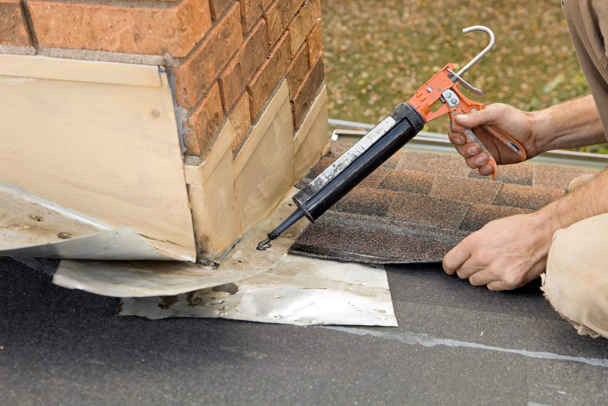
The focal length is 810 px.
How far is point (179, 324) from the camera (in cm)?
82.1
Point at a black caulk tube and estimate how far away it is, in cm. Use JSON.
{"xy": [352, 167], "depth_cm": 94.1}
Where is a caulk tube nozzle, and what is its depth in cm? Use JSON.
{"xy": [281, 229], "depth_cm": 95.8}
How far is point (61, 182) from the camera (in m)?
0.89
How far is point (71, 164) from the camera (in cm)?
87.4
